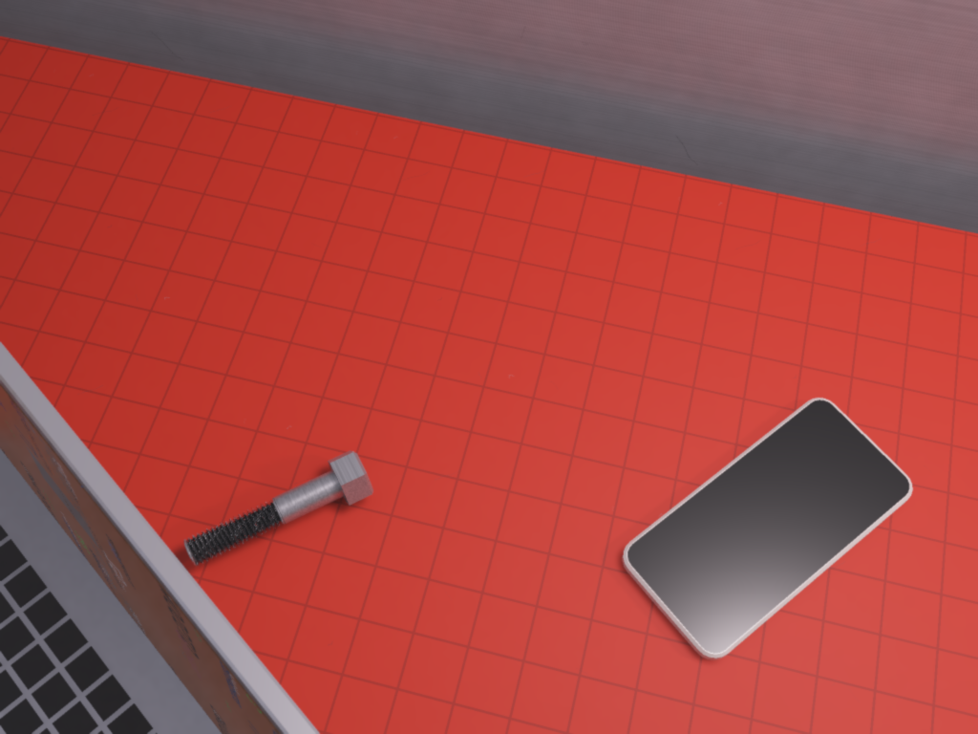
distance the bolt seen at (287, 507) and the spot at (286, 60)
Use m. 0.351 m.
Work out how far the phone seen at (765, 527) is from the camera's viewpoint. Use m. 0.594 m.
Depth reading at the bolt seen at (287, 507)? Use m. 0.586 m.
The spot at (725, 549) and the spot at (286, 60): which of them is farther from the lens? The spot at (286, 60).
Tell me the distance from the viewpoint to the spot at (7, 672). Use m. 0.554 m.
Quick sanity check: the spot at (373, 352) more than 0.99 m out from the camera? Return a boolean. False
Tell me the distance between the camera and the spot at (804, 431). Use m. 0.619 m.
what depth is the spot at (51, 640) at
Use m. 0.561 m.
